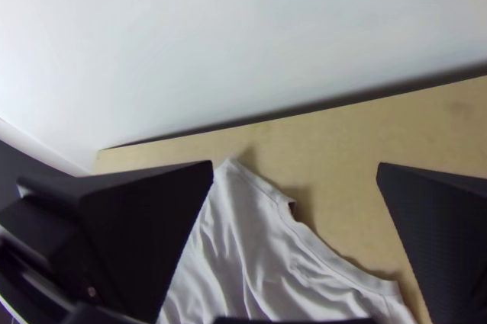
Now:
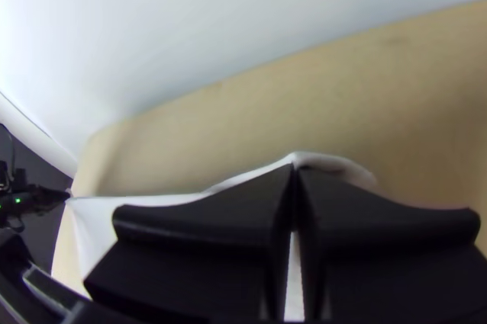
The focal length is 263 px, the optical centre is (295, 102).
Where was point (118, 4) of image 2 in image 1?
[143, 39]
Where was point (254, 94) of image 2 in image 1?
[323, 146]
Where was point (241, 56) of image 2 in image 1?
[295, 92]
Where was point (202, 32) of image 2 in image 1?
[255, 71]
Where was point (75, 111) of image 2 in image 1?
[82, 130]
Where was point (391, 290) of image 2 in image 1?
on the gripper
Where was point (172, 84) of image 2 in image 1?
[207, 112]
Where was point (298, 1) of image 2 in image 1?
[372, 50]
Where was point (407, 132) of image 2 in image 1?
hidden
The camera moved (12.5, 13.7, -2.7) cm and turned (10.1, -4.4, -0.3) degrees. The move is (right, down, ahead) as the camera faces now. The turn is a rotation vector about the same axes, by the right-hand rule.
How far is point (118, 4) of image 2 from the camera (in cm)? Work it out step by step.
Same point in image 1: (143, 39)
Lens distortion: too large to triangulate
Depth ≈ 35.2 cm
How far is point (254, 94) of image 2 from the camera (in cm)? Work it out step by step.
Same point in image 1: (323, 146)
Lens distortion: small
Corrected for the turn = (323, 146) rotated by (-10.1, 4.4, 0.3) degrees = (345, 197)
Disparity in y = 197 - 94 = 103 px
Pixels from centre = 197 - 102 = 95 px
Depth = (focal length · move down - pixels from centre · move ahead) / disparity = (263 · 13.7 - 95 · (-2.7)) / 103 = (3603.1 - (-256.5)) / 103 = 3859.6 / 103 = 37.5 cm
